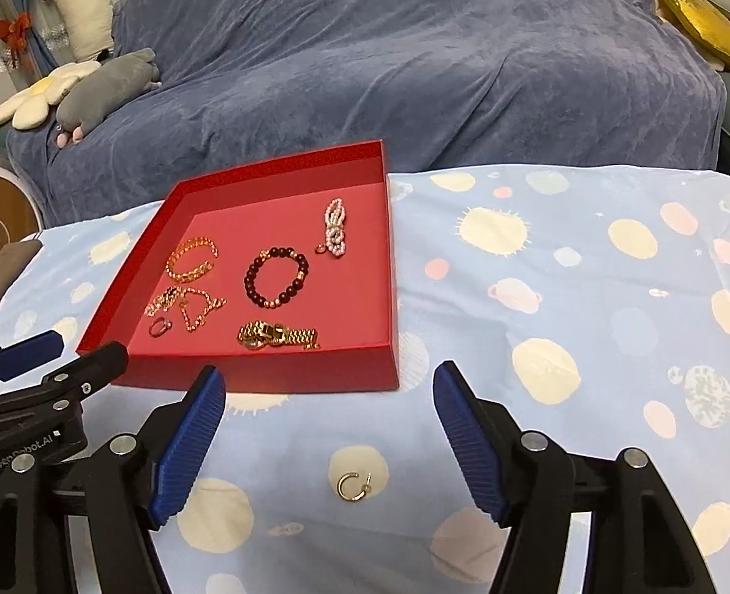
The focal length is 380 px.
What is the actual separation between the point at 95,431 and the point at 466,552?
0.275 metres

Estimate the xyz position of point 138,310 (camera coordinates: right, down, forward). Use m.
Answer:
(-0.211, 0.016, 0.308)

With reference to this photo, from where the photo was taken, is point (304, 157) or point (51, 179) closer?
point (304, 157)

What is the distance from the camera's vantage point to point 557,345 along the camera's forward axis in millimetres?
228

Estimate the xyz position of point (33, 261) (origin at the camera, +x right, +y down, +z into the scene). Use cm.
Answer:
(-53.3, -4.6, 43.4)

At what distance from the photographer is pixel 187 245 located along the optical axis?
0.368 metres

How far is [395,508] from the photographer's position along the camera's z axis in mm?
182

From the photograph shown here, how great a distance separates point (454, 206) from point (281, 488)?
0.281m

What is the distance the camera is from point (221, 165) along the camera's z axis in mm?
839

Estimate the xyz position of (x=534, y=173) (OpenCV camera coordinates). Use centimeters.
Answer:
(18.5, -12.8, 36.2)

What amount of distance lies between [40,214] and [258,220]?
1177mm

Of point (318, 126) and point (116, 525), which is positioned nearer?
point (116, 525)

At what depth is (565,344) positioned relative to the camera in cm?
22.8

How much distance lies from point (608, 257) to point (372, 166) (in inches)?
9.62

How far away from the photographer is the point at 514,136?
71.3cm

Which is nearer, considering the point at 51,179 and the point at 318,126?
the point at 318,126

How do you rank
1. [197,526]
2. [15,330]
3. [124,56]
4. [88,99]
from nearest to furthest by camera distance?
[197,526] → [15,330] → [88,99] → [124,56]

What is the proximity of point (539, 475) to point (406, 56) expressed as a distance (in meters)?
0.884

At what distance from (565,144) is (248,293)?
744 mm

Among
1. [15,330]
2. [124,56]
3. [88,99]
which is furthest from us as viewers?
[124,56]

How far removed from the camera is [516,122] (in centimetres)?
69.7

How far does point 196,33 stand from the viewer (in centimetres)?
105.7

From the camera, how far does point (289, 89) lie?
0.745m
